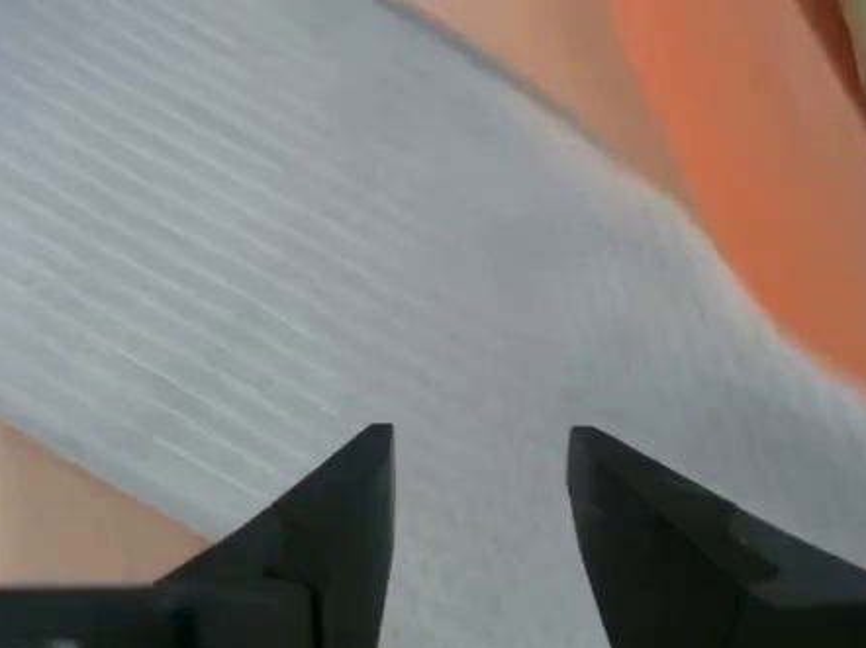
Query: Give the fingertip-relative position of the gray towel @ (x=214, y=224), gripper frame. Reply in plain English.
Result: 75 mm to the left, 26 mm up and 91 mm forward in the hand's frame.
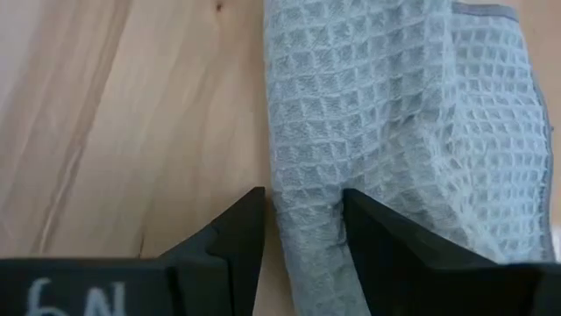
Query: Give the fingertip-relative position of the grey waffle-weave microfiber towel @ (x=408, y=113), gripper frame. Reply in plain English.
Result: 42 mm to the right, 32 mm up and 21 mm forward in the hand's frame.
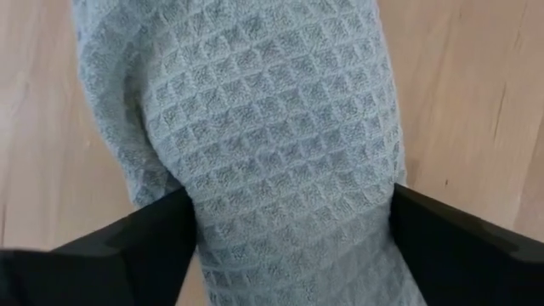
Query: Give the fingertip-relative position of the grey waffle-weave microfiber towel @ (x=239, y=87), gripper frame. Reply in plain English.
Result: 21 mm to the left, 45 mm up and 9 mm back in the hand's frame.
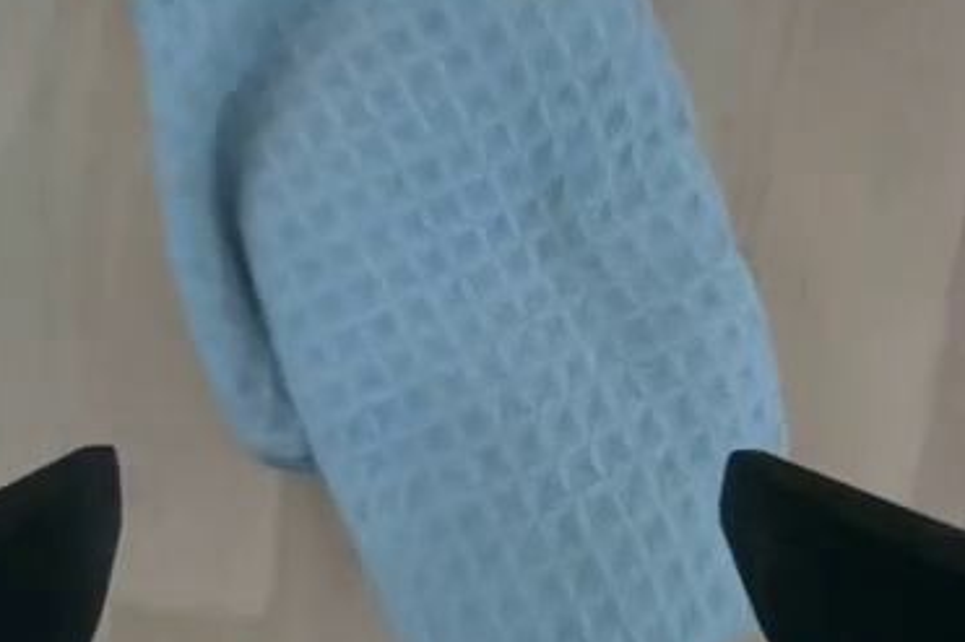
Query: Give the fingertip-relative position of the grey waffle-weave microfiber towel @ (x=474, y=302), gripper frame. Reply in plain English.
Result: 12 mm to the right, 6 mm up and 66 mm forward in the hand's frame.
